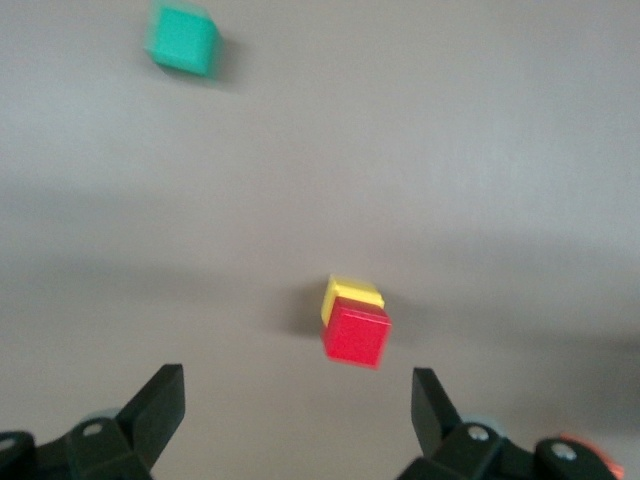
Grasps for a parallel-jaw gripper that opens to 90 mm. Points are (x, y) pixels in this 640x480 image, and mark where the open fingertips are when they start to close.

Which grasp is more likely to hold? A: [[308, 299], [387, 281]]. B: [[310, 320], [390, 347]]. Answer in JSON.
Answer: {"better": "B", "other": "slips"}

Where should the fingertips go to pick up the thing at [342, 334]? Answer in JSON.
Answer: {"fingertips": [[316, 317], [390, 334]]}

